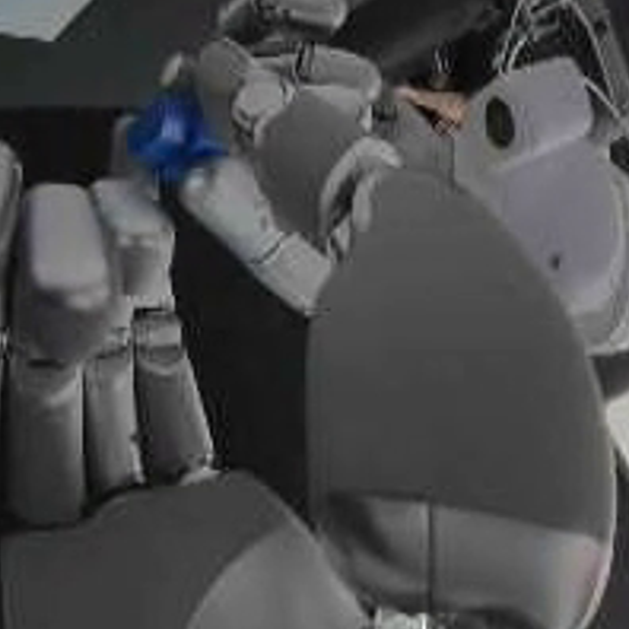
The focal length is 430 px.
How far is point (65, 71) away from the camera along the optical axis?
311mm

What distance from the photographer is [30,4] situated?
19.5 cm

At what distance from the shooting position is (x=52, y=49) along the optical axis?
266mm

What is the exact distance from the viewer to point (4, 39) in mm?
213
